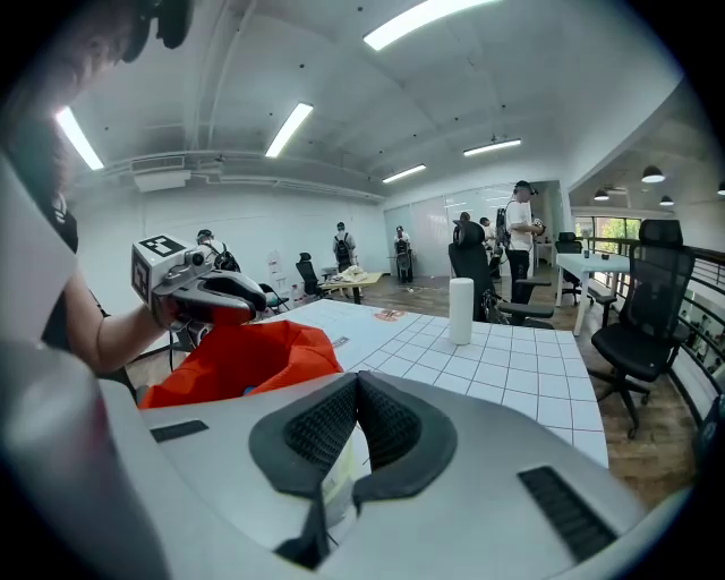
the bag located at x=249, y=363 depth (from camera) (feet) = 0.6
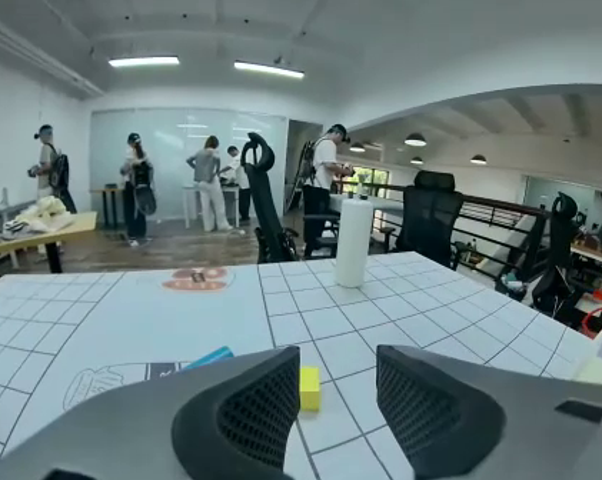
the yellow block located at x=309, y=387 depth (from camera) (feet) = 0.6
